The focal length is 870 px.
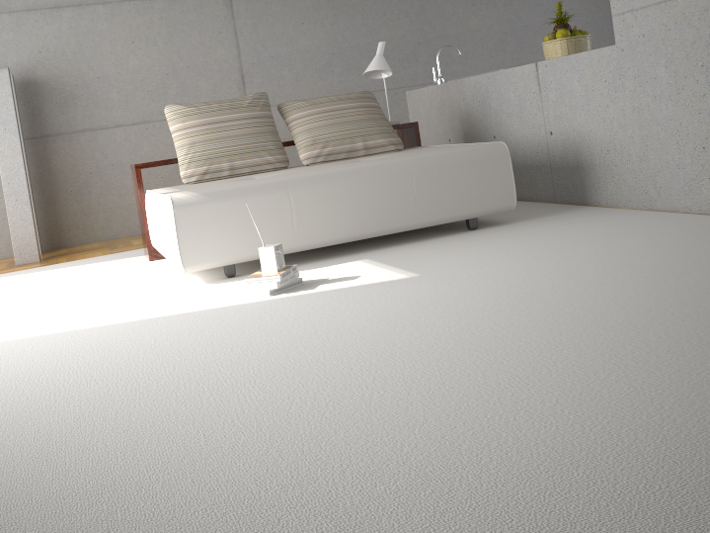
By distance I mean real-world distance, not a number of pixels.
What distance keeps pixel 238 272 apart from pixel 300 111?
1.77 meters

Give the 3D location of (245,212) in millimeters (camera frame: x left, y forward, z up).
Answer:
(624, 4955, 309)

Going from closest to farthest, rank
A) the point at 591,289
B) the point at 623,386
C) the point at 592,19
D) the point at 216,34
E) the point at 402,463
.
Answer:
the point at 402,463
the point at 623,386
the point at 591,289
the point at 216,34
the point at 592,19

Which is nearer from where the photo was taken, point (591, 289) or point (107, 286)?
point (591, 289)

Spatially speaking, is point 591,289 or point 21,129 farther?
point 21,129

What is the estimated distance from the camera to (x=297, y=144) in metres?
6.35

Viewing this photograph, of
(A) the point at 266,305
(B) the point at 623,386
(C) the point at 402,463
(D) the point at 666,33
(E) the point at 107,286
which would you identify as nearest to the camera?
(C) the point at 402,463

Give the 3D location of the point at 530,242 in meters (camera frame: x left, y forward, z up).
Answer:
(-0.94, 4.72, 0.13)

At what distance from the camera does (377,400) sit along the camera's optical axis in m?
2.48

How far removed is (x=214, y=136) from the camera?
619 cm

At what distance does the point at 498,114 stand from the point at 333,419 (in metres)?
4.83

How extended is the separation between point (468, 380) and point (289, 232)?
265 centimetres

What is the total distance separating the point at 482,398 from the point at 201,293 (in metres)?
2.59

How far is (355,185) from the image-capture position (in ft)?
16.9

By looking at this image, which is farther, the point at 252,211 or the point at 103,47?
the point at 103,47

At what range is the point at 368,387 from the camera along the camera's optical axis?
2619mm

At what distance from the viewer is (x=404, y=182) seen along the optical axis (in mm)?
5240

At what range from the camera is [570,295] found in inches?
133

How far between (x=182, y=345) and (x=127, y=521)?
5.30ft

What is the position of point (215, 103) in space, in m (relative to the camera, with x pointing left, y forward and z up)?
(1.03, 6.36, 1.20)

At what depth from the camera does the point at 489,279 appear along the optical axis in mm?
3916

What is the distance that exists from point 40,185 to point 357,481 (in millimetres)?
7160

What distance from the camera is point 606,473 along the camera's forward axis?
5.97 ft
